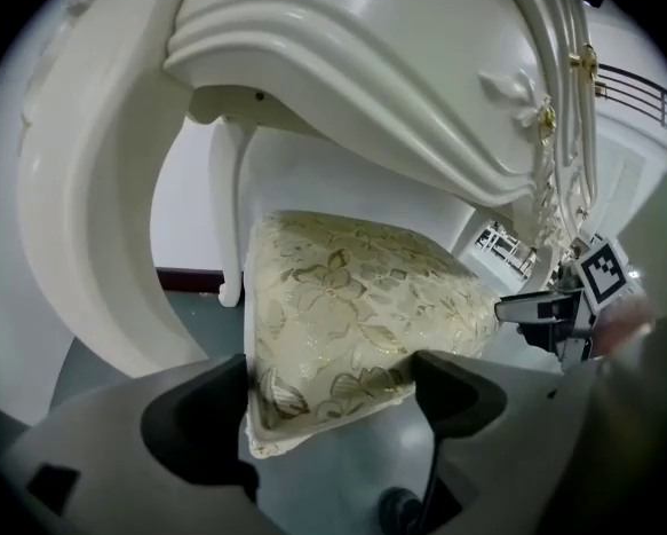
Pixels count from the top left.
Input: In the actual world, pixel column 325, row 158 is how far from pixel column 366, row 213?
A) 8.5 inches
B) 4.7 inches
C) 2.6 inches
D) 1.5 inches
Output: A
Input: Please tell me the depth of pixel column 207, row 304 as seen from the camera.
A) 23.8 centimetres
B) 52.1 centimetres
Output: B
